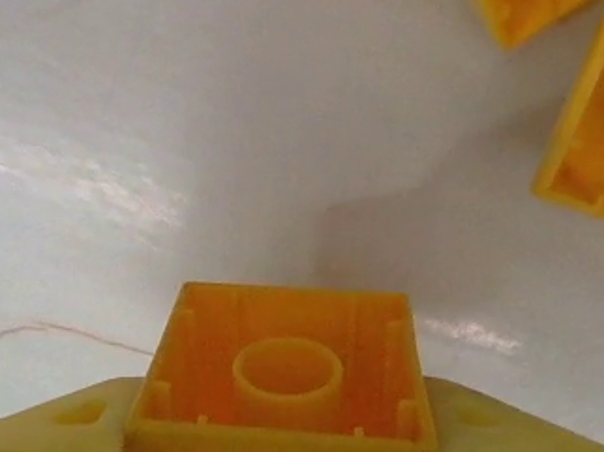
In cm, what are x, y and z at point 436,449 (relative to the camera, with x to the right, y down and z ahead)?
(1.3, 2.2, 7.6)

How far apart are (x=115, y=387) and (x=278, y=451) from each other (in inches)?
1.00

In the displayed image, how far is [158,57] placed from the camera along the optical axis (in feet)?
0.368

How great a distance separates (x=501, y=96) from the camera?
4.33 inches

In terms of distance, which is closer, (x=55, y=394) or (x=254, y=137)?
(x=254, y=137)

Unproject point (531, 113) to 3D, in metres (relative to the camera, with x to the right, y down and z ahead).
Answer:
(0.034, -0.017, 0.110)

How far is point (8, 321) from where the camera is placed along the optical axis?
0.131 meters

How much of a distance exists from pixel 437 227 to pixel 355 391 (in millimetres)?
33

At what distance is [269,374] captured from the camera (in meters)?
0.095

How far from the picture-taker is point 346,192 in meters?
0.117

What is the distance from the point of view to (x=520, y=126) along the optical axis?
0.111 metres

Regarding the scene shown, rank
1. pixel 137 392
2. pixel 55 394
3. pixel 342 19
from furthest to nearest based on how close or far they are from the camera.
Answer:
pixel 55 394
pixel 342 19
pixel 137 392

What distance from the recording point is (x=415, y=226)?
0.388 feet

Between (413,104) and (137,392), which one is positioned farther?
(413,104)

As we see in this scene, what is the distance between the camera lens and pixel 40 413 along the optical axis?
8.1 centimetres

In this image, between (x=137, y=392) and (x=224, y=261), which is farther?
(x=224, y=261)

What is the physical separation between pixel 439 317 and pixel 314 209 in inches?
1.08

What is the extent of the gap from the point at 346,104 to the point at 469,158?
21 mm

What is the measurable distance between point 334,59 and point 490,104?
0.080ft

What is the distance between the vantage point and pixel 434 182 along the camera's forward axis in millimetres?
116

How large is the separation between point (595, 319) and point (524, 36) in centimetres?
5.0

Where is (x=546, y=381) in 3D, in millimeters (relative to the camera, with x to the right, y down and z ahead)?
(40, 25, 126)

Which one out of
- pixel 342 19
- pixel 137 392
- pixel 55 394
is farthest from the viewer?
pixel 55 394
